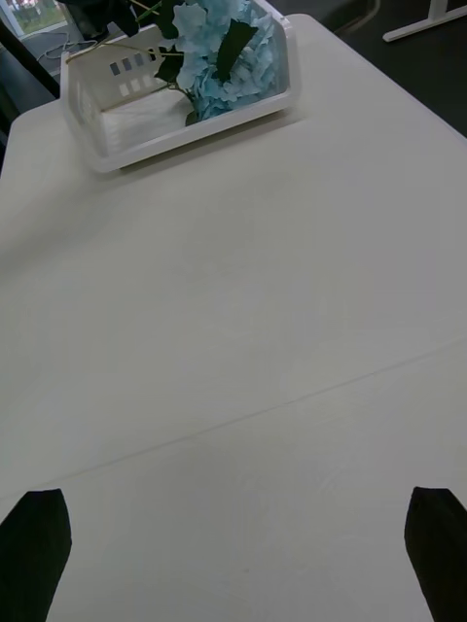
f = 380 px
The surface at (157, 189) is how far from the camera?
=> around 60.3 cm
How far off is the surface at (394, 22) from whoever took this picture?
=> around 239.4 cm
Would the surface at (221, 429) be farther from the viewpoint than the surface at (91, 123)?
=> no
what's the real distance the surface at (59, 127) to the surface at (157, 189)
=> around 38.3 cm
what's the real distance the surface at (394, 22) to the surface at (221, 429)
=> around 300.8 cm
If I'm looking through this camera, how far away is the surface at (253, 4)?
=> around 64.7 cm
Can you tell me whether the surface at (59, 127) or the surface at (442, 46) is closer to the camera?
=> the surface at (59, 127)
